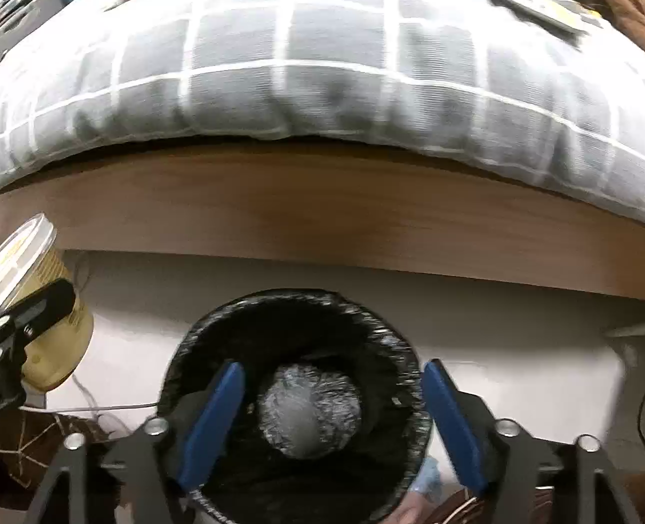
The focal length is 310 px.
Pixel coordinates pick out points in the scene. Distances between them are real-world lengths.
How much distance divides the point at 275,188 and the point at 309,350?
0.29 m

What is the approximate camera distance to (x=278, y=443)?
0.44 m

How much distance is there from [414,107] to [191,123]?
0.11 meters

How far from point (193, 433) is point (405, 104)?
149mm

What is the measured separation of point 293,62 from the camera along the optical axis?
0.11 metres

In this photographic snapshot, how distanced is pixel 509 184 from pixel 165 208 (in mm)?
275

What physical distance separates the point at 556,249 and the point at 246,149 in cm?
28.1

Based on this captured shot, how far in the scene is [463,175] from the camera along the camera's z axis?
17.7 centimetres

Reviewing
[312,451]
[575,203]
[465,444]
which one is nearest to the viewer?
[465,444]

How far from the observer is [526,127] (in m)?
0.12

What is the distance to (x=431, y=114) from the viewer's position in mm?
125

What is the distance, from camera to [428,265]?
305mm

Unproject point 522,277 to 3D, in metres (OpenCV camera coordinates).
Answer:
(0.230, 0.014, 0.301)

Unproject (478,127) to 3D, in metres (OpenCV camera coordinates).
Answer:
(0.073, -0.066, 0.124)

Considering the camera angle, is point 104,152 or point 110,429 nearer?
point 104,152

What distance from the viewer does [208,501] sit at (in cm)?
23.2

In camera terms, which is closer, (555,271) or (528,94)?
(528,94)

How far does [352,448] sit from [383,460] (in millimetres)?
130

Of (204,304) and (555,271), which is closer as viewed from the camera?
(555,271)

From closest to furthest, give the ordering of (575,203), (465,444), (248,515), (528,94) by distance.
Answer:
(465,444), (528,94), (575,203), (248,515)

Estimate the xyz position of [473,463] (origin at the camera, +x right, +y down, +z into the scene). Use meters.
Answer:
(0.039, 0.051, 0.060)

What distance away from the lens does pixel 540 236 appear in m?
0.22

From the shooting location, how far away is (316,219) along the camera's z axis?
252mm
